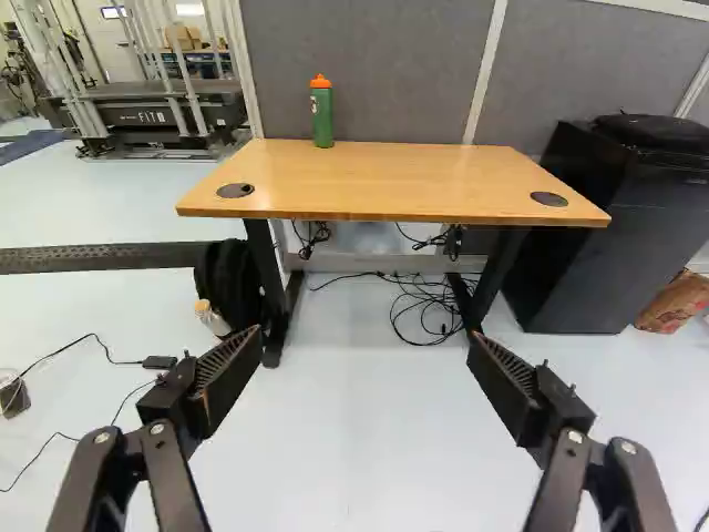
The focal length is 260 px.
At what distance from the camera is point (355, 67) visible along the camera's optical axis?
93.3 cm

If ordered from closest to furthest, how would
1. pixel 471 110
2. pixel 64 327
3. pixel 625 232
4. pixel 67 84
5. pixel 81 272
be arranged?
pixel 625 232 → pixel 471 110 → pixel 64 327 → pixel 81 272 → pixel 67 84

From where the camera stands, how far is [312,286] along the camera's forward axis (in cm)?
141.9

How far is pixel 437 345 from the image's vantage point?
116.0cm

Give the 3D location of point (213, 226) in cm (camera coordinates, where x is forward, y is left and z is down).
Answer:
(185.8, 106.3, -34.9)

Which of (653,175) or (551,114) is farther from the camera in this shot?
(551,114)

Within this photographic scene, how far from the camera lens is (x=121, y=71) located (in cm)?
521.5

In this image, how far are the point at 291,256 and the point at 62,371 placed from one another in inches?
40.87

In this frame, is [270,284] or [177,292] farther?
[177,292]

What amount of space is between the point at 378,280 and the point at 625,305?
3.596ft

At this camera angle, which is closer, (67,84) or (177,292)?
(177,292)

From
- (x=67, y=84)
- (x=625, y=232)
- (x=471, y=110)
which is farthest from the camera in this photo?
(x=67, y=84)

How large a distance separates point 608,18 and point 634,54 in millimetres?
170

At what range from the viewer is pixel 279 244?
1.357 meters

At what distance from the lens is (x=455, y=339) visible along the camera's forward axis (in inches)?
46.71

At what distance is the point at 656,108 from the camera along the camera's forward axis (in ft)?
3.215

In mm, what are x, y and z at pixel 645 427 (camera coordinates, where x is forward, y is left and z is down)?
(941, -1043, 561)

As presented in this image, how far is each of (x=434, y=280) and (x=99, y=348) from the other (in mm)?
1593

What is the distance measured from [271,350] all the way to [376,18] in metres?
1.243

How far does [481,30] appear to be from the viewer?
0.866 m

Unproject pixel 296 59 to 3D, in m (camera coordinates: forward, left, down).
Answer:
(0.916, 0.237, -0.759)

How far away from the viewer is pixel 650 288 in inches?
40.83

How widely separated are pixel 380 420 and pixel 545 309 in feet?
2.699
